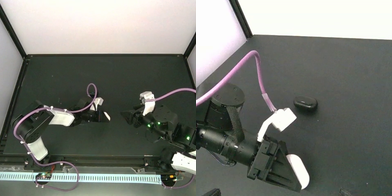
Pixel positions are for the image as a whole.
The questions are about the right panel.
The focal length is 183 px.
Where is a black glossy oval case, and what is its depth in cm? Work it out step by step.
Pixel: (305, 103)
Edges: (293, 103), (317, 105)
Span in the image = √((317 - 293)² + (105 - 103)²) = 24 px
Physical span ≈ 6.2 cm
Distance = focal length · physical span / span in the image = 183 · 6.2 / 24 = 47.3 cm
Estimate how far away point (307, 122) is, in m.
0.455
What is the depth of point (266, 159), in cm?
28.0
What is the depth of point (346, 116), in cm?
43.2
